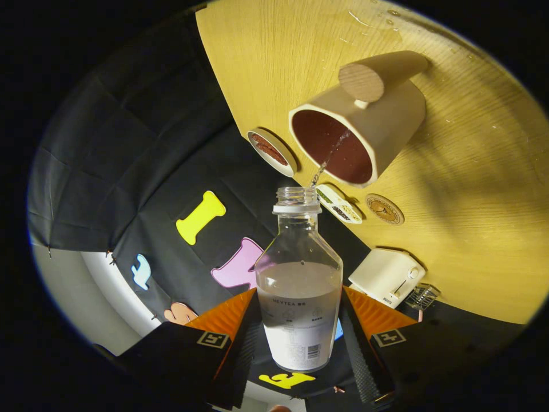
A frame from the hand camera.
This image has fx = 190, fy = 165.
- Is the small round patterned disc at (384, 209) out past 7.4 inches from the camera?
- yes
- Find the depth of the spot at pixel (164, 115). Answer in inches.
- roughly 27.3 inches
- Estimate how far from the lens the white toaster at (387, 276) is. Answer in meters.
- roughly 0.362 meters
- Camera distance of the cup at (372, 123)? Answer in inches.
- roughly 3.2 inches
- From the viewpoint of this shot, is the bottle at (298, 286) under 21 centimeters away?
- yes
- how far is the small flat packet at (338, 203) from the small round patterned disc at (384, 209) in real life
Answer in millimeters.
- roughly 192 millimeters
